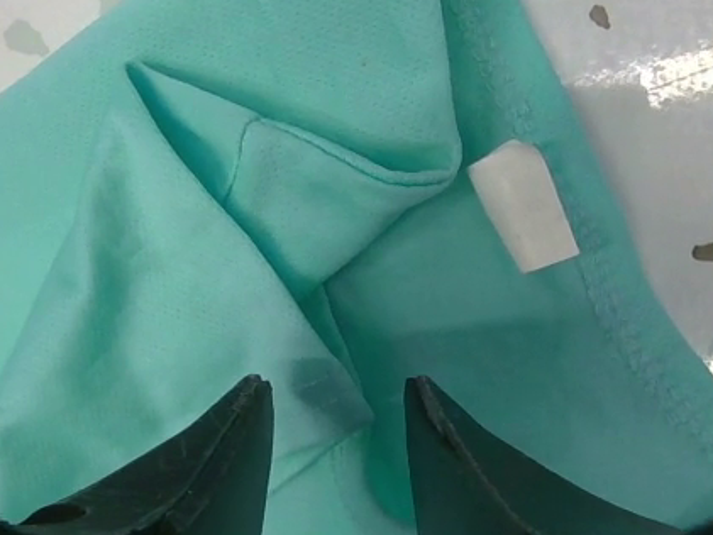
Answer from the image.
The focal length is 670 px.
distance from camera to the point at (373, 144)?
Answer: Roughly 0.143m from the viewpoint.
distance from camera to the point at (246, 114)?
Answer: Roughly 0.147m from the viewpoint.
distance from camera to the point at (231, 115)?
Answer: Roughly 0.148m from the viewpoint.
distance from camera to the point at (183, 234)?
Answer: Roughly 0.155m from the viewpoint.
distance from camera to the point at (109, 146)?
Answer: Roughly 0.154m from the viewpoint.
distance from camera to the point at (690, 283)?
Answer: Roughly 0.142m from the viewpoint.
